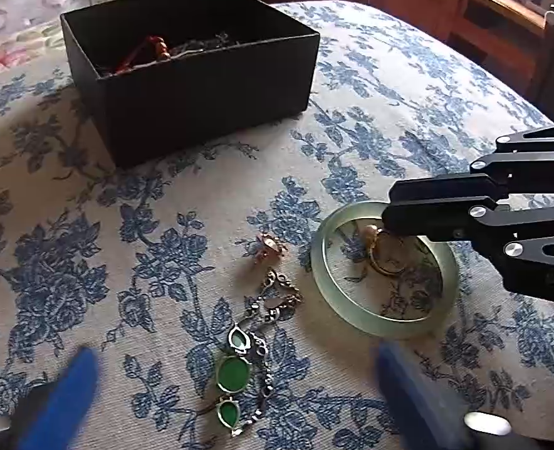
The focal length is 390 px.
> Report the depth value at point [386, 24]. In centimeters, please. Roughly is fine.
41 cm
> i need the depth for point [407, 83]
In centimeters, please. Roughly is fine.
30 cm
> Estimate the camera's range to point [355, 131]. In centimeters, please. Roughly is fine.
24 cm
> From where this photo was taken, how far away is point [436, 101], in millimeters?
288 mm
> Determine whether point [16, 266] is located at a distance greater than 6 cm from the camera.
Yes
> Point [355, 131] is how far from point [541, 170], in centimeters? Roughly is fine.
12 cm
